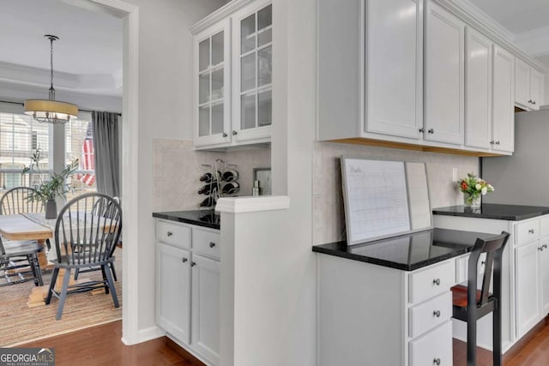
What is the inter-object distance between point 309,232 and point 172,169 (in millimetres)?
1302

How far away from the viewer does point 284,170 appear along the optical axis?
1.81 metres

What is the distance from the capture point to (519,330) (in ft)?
8.05

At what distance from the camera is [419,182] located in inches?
97.0

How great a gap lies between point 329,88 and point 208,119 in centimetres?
116

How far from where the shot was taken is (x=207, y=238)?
2109mm

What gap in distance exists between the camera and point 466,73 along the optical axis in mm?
2498

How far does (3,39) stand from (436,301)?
16.6ft

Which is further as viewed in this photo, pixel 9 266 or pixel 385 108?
pixel 9 266

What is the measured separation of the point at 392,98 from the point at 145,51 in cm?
178

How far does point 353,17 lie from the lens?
1762 millimetres

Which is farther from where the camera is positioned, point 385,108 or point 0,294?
point 0,294

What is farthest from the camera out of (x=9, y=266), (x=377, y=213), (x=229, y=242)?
(x=9, y=266)

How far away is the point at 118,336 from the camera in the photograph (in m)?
2.64

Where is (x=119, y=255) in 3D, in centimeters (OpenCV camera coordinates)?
(-234, 110, 525)

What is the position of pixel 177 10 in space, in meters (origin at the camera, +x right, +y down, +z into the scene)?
(-0.76, -1.34, 2.71)

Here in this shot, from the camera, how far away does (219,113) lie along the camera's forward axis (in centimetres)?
260

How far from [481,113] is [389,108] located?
50.8 inches

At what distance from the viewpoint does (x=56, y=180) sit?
4.11 meters

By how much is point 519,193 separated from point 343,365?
8.19 feet

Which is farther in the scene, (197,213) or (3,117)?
(3,117)

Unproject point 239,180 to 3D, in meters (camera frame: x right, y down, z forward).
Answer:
(-0.30, -0.02, 3.02)

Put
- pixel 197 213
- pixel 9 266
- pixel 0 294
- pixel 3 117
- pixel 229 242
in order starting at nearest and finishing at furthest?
pixel 229 242 → pixel 197 213 → pixel 0 294 → pixel 9 266 → pixel 3 117
